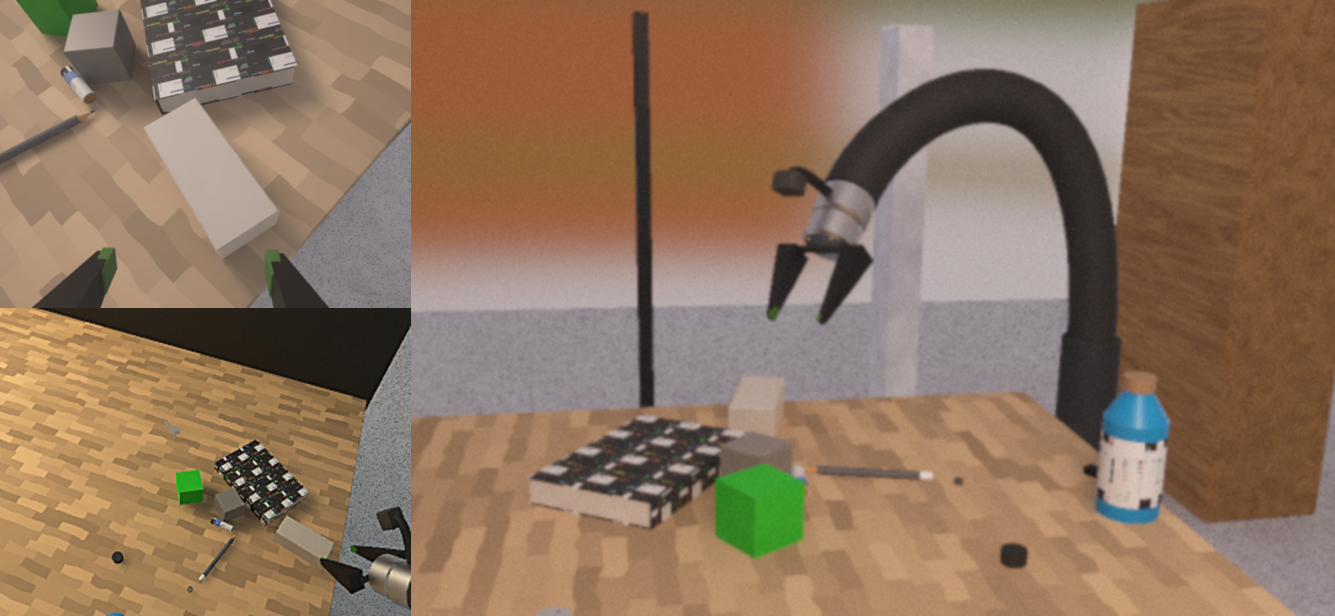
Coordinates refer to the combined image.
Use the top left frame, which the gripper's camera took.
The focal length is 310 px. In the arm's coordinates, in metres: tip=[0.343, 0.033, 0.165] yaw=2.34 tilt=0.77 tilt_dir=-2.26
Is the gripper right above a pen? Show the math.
Pen: pixel (43, 137)
Going straight down, the gripper lands at: (214, 275)
Gap right in the picture ≈ -0.167 m
Gap up in the picture ≈ 0.123 m
Picture right, in the arm's axes = (cos(yaw), sin(yaw)) = (cos(2.34), sin(2.34)) = (-0.696, 0.718)
Picture up, in the arm's axes = (-sin(yaw), cos(yaw)) = (-0.718, -0.696)
Move = gap right × picture right + gap up × picture up = -0.167 × (-0.696, 0.718) + 0.123 × (-0.718, -0.696) = (0.028, -0.206) m
Target = tip + move = (0.343, 0.033) + (0.028, -0.206) = (0.371, -0.173) m
Length of the move = √(0.028² + (-0.206)²) = 0.208 m
Lined up (within 0.02 m)? 0.208 ≥ 0.02, so no
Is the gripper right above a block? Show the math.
Block: pixel (212, 178)
Going straight down, the gripper lands at: (214, 275)
Gap right in the picture ≈ 0.003 m
Gap up in the picture ≈ 0.063 m
Picture right, in the arm's axes = (cos(yaw), sin(yaw)) = (cos(2.34), sin(2.34)) = (-0.696, 0.718)
Picture up, in the arm's axes = (-sin(yaw), cos(yaw)) = (-0.718, -0.696)
Move = gap right × picture right + gap up × picture up = 0.003 × (-0.696, 0.718) + 0.063 × (-0.718, -0.696) = (-0.047, -0.042) m
Target = tip + move = (0.343, 0.033) + (-0.047, -0.042) = (0.296, -0.009) m
Length of the move = √((-0.047)² + (-0.042)²) = 0.063 m
Lined up (within 0.02 m)? 0.063 ≥ 0.02, so no
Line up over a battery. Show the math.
Battery: pixel (78, 85)
Going straight down, the gripper lands at: (214, 275)
Gap right in the picture ≈ -0.138 m
Gap up in the picture ≈ 0.177 m
Picture right, in the arm's axes = (cos(yaw), sin(yaw)) = (cos(2.34), sin(2.34)) = (-0.696, 0.718)
Picture up, in the arm's axes = (-sin(yaw), cos(yaw)) = (-0.718, -0.696)
Move = gap right × picture right + gap up × picture up = -0.138 × (-0.696, 0.718) + 0.177 × (-0.718, -0.696) = (-0.031, -0.222) m
Target = tip + move = (0.343, 0.033) + (-0.031, -0.222) = (0.312, -0.189) m
Length of the move = √((-0.031)² + (-0.222)²) = 0.224 m
Lined up to begin with (within 0.02 m)? 0.224 ≥ 0.02, so no
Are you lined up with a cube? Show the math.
Cube: pixel (101, 47)
Going straight down, the gripper lands at: (214, 275)
Gap right in the picture ≈ -0.100 m
Gap up in the picture ≈ 0.191 m
Picture right, in the arm's axes = (cos(yaw), sin(yaw)) = (cos(2.34), sin(2.34)) = (-0.696, 0.718)
Picture up, in the arm's axes = (-sin(yaw), cos(yaw)) = (-0.718, -0.696)
Move = gap right × picture right + gap up × picture up = -0.100 × (-0.696, 0.718) + 0.191 × (-0.718, -0.696) = (-0.068, -0.205) m
Target = tip + move = (0.343, 0.033) + (-0.068, -0.205) = (0.275, -0.172) m
Length of the move = √((-0.068)² + (-0.205)²) = 0.216 m
Lined up (within 0.02 m)? 0.216 ≥ 0.02, so no
